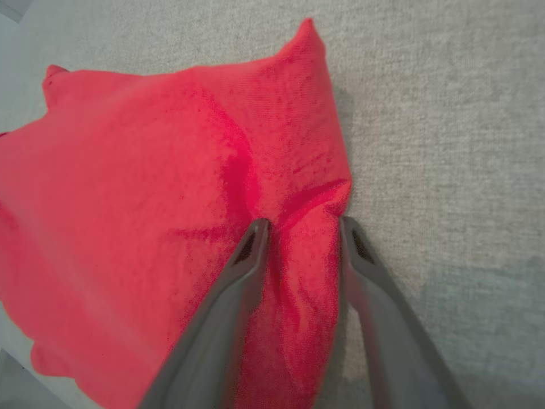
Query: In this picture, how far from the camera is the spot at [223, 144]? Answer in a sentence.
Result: It's 10.8 cm away.
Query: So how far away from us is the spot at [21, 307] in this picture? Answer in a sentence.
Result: The depth is 17.2 cm.
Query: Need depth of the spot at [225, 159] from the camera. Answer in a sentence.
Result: Its depth is about 10.6 cm.
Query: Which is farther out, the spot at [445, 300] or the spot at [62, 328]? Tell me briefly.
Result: the spot at [62, 328]
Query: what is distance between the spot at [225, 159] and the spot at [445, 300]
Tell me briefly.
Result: 8.6 cm
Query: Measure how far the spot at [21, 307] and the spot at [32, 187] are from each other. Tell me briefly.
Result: Close to 8.5 cm.
